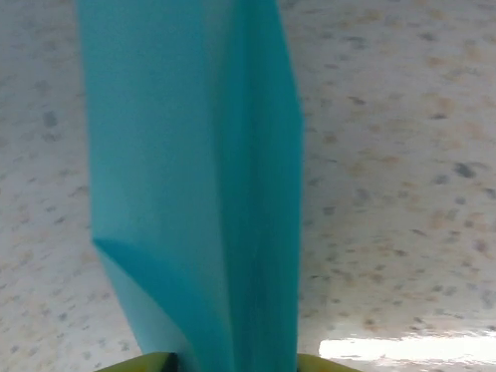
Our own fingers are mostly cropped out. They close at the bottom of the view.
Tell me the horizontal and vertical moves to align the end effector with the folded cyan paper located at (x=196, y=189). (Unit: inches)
The offset is 0.4 in to the left and 1.1 in up.

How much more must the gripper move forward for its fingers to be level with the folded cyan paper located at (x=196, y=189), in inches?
It's 1.8 in.

